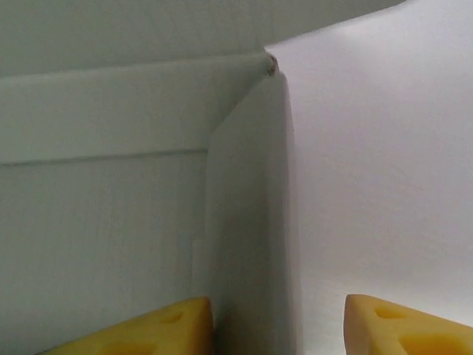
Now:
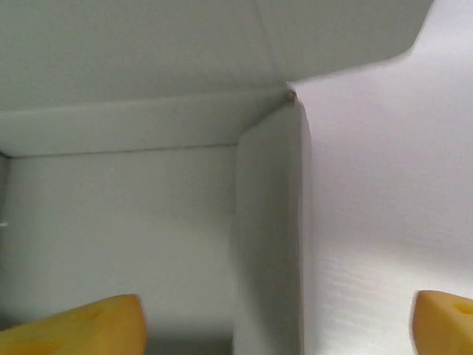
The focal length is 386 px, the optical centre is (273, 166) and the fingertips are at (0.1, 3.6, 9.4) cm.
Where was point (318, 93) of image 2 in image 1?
[302, 68]
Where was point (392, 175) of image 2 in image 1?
[387, 177]
